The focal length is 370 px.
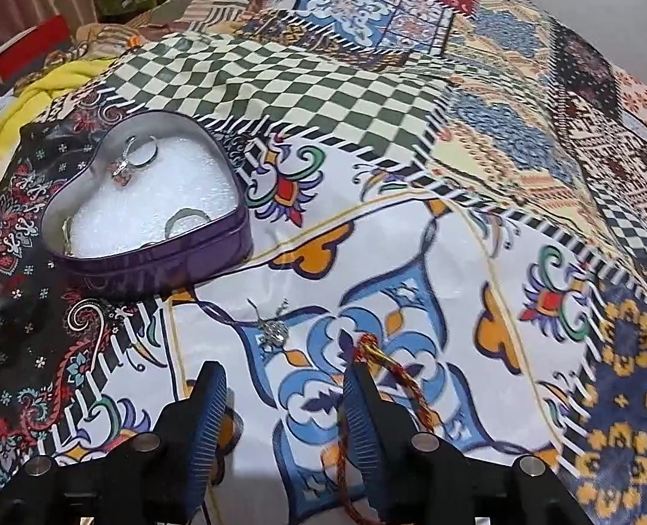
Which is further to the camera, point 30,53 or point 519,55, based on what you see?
point 30,53

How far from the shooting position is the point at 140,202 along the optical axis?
0.16m

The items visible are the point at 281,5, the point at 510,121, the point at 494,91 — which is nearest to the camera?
the point at 510,121

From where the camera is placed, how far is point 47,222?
13.6 centimetres

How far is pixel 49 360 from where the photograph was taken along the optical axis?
0.424 ft

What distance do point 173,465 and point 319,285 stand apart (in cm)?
10.4

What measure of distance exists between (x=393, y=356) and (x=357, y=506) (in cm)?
6.3

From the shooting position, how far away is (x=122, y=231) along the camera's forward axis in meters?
0.15

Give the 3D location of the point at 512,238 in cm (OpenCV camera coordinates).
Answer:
(9.0, -1.2, 15.7)

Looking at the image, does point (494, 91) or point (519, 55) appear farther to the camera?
point (519, 55)

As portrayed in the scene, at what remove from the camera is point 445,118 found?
0.21 m

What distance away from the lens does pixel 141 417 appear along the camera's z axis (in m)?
0.12

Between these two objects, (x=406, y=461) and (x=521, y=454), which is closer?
(x=406, y=461)

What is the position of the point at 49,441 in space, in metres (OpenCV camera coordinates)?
(-0.114, 0.075, 0.109)

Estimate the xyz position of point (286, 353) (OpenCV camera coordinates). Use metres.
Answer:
(-0.015, 0.038, 0.149)

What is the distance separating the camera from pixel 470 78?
1.063 ft

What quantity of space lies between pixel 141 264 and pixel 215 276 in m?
0.04

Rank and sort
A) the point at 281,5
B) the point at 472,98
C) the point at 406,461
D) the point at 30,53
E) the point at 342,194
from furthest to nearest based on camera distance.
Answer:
the point at 30,53 > the point at 281,5 > the point at 472,98 > the point at 342,194 > the point at 406,461

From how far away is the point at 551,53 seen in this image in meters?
0.43

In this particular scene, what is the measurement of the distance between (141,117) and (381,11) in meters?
0.44

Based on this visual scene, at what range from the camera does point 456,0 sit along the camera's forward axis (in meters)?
0.47

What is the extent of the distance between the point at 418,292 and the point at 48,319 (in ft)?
0.57

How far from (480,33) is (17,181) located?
603 mm
